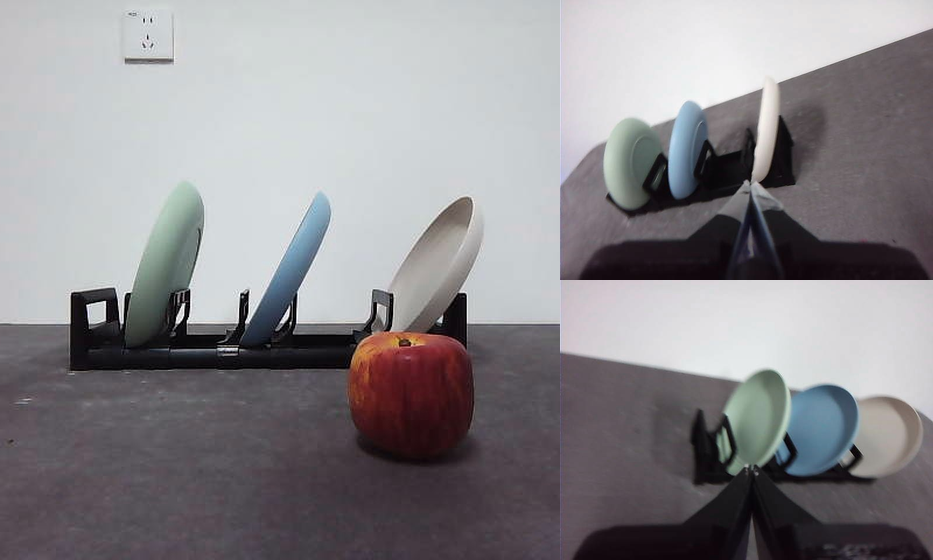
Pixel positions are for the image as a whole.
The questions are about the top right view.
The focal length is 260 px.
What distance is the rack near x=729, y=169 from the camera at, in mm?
about 578 millimeters
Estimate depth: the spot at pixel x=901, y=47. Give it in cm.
about 64.6 centimeters
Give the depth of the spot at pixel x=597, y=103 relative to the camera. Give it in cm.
about 92.0 centimeters
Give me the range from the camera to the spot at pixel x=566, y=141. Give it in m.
about 1.062 meters
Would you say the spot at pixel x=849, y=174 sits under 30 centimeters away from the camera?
no
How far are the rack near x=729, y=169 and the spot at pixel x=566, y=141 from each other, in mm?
about 852 millimeters
